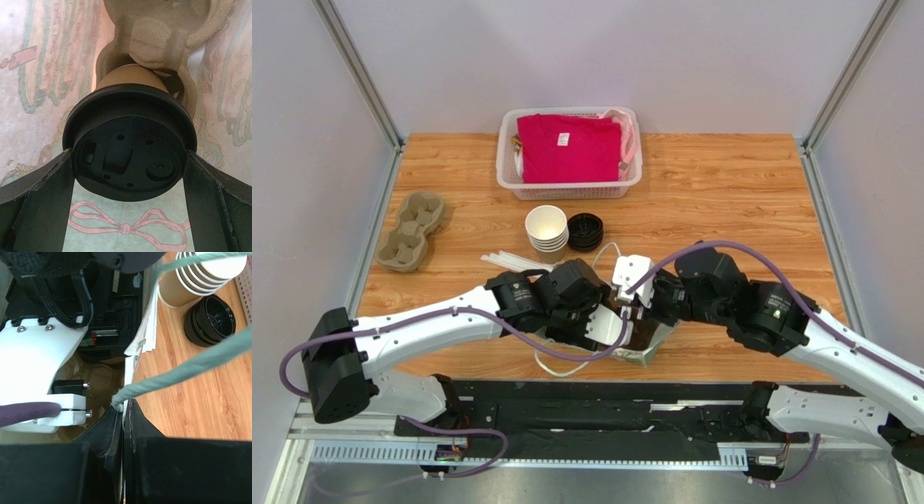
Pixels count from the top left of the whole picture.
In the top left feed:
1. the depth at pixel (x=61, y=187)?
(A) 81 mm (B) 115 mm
(B)
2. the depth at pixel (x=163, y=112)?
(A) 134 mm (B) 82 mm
(A)
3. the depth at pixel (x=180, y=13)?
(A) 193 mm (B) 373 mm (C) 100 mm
(A)
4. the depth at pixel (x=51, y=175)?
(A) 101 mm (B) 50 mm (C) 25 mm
(A)
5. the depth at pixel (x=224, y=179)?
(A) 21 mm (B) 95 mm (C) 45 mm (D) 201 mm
(B)
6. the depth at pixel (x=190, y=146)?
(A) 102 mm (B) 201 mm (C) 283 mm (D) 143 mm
(D)
